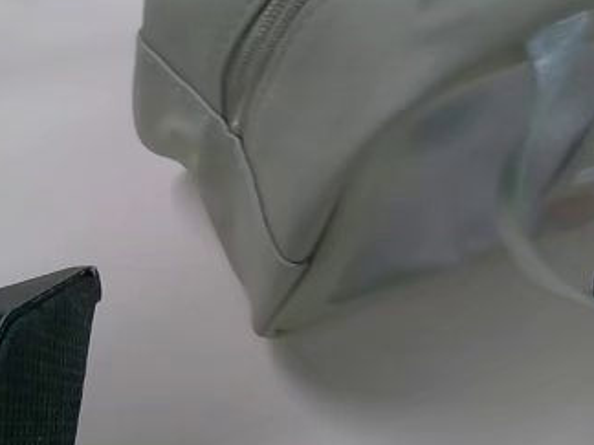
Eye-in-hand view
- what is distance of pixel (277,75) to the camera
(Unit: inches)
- About 7.1in
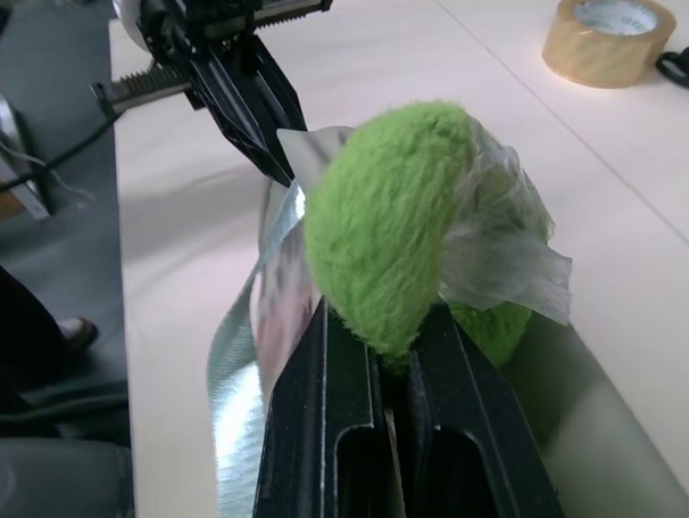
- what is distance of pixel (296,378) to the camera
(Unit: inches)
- About 2.4in
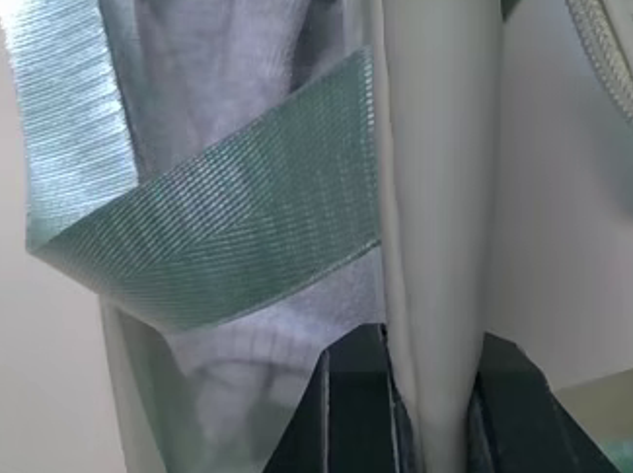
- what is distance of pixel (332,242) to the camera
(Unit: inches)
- About 4.2in
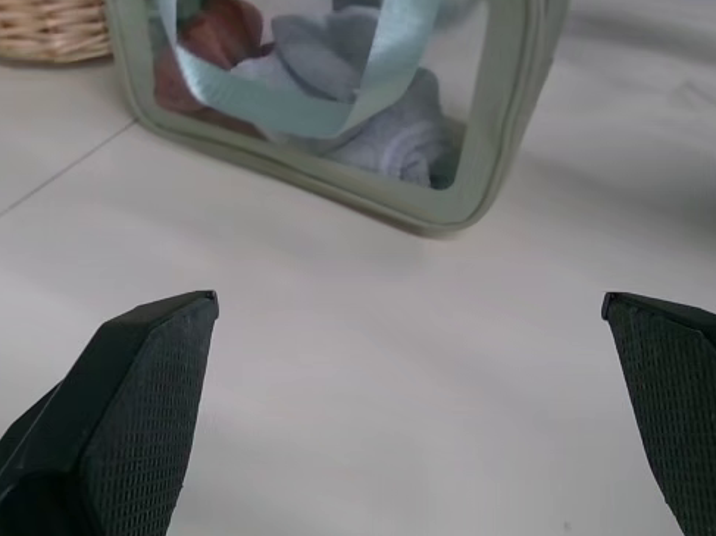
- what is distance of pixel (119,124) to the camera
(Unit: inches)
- About 15.4in
